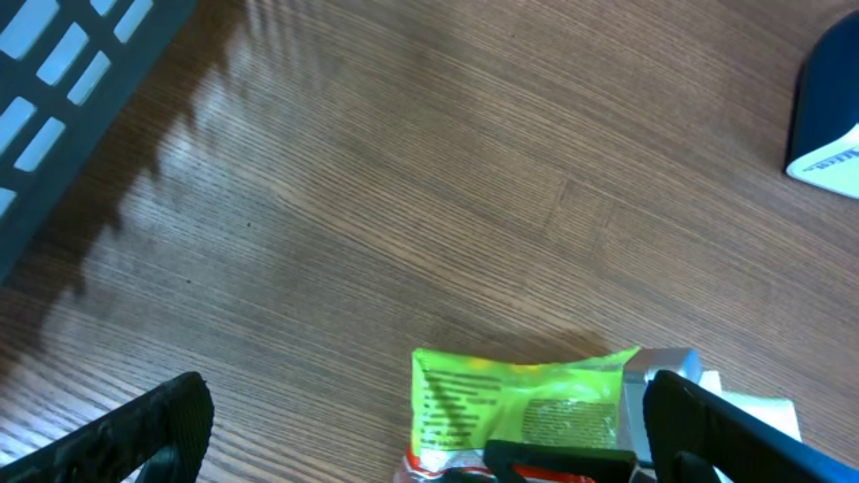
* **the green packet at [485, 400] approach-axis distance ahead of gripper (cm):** 11.5
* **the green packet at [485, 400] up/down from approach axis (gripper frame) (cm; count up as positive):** -12.0
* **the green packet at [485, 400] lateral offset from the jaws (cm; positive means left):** -3.1
